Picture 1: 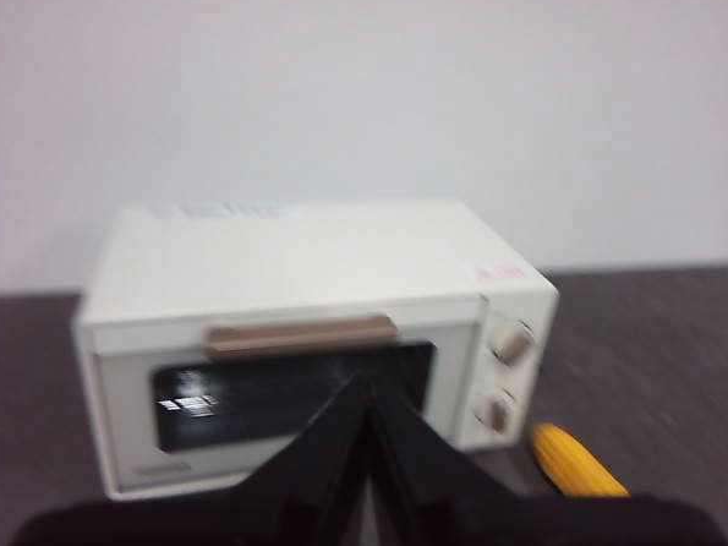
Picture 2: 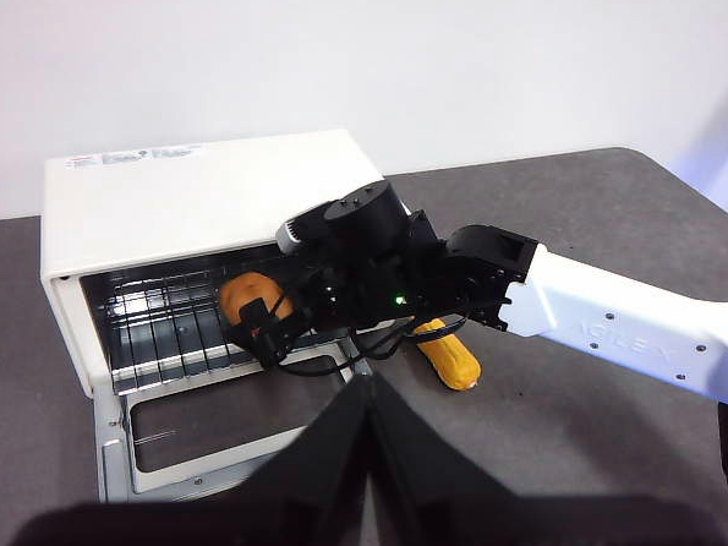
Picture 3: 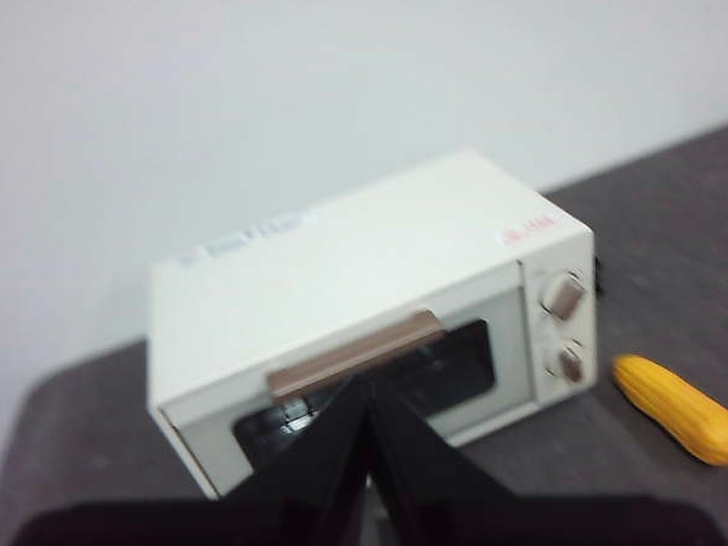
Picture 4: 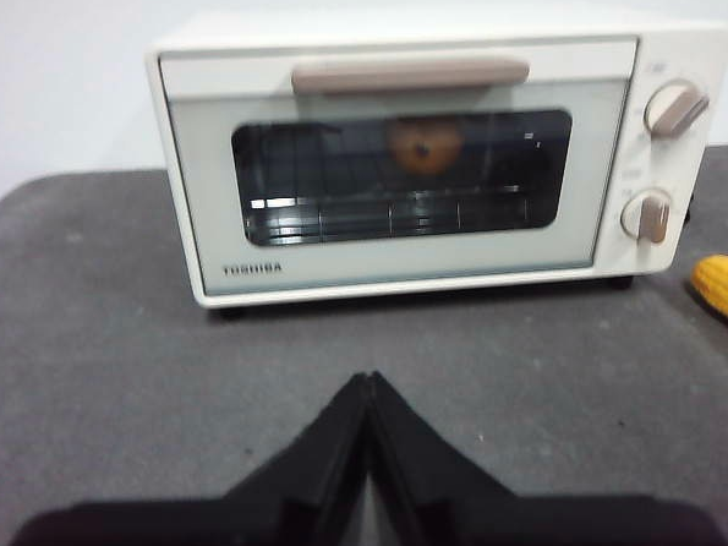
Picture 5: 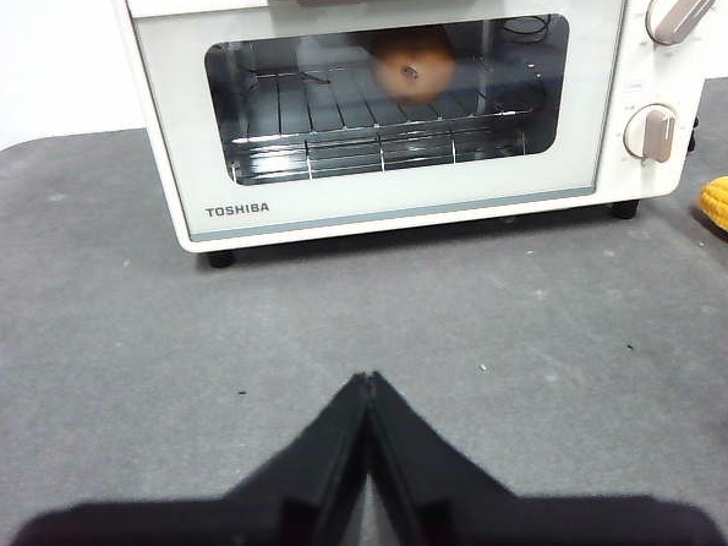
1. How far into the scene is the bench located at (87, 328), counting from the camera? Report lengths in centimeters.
The bench located at (87, 328) sits about 36.1 cm away.
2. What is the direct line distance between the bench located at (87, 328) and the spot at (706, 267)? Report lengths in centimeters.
Around 41.0 cm.
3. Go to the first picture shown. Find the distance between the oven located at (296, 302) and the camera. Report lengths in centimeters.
Depth: 39.9 cm.
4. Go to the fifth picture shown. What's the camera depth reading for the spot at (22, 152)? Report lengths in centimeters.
I'd say 68.0 cm.
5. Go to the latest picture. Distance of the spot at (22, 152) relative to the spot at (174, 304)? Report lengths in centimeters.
roughly 44.6 cm
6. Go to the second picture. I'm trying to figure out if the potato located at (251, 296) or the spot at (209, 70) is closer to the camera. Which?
The potato located at (251, 296) is in front.
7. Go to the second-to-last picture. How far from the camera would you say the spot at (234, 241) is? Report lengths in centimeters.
Close to 38.3 cm.
